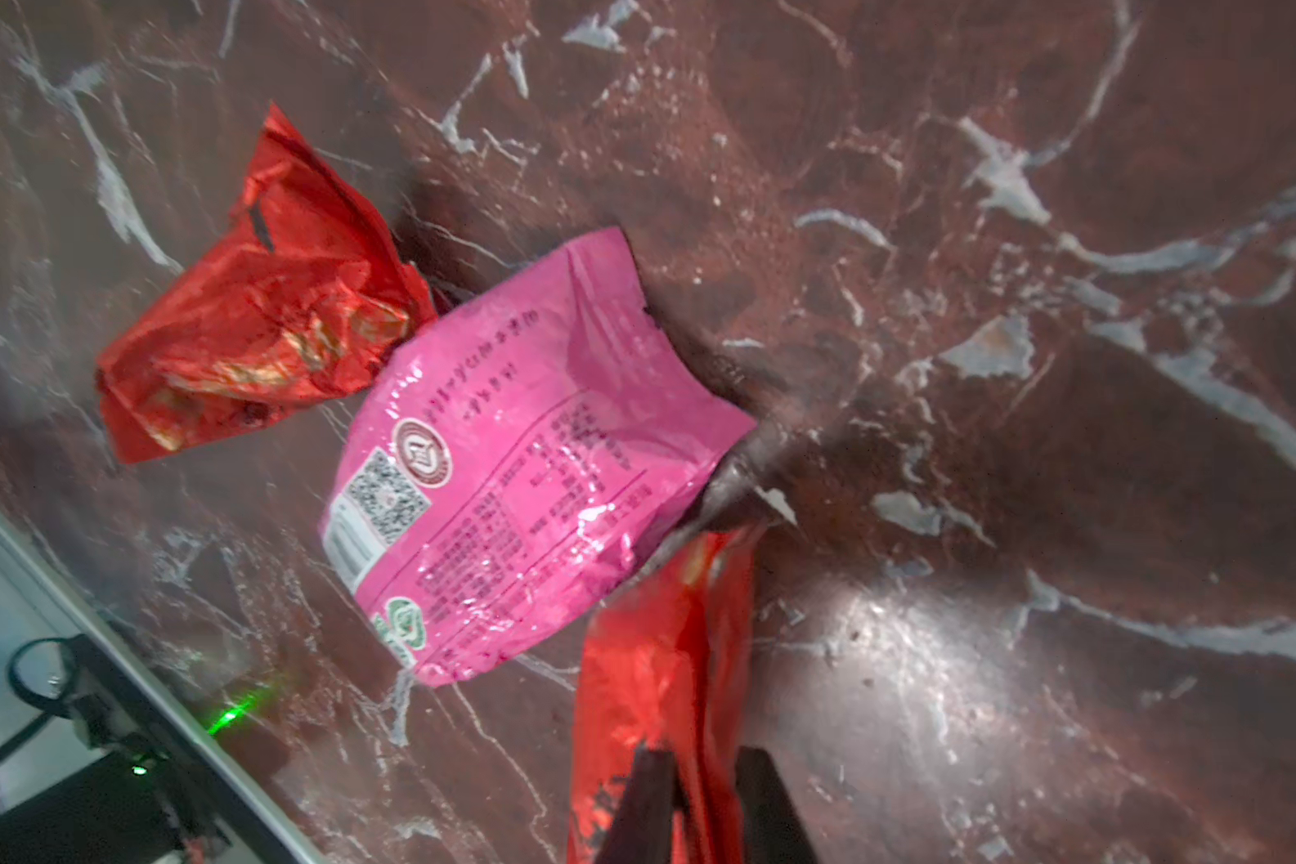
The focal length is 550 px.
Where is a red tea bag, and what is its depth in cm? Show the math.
Pixel: (275, 329)
Opposite edges: (117, 452), (366, 200)
Apparent span = sqrt((366 - 117)^2 + (452 - 200)^2) = 354 px
Actual span: about 8.7 cm
Depth = focal length * actual span / apparent span = 550 * 8.7 / 354 = 13.5 cm
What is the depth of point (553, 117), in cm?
11.6
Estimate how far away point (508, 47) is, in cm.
11.6
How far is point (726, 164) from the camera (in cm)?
10.4
